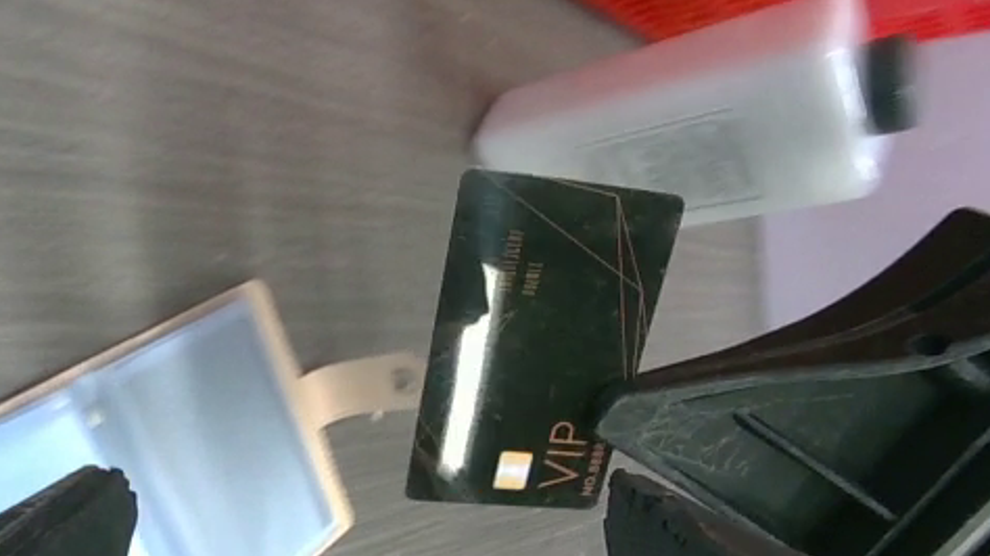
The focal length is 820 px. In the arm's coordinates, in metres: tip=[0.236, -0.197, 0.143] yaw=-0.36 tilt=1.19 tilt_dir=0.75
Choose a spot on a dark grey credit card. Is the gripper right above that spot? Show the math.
Dark grey credit card: pixel (556, 262)
Spot straight below the gripper: (37, 490)
Gap right in the picture: about 0.053 m
Gap up in the picture: about 0.051 m
Picture right, in the arm's axes = (cos(yaw), sin(yaw)) = (cos(-0.36), sin(-0.36)) = (0.936, -0.352)
Picture up, in the arm's axes = (-sin(yaw), cos(yaw)) = (0.352, 0.936)
Move = gap right * picture right + gap up * picture up = 0.053 * (0.936, -0.352) + 0.051 * (0.352, 0.936) = (0.068, 0.029) m
Goal = tip + move = (0.236, -0.197) + (0.068, 0.029) = (0.304, -0.168) m
Distance to move = sqrt(0.068^2 + 0.029^2) = 0.074 m
Lined up (within 0.02 m)? 0.074 >= 0.02, so no
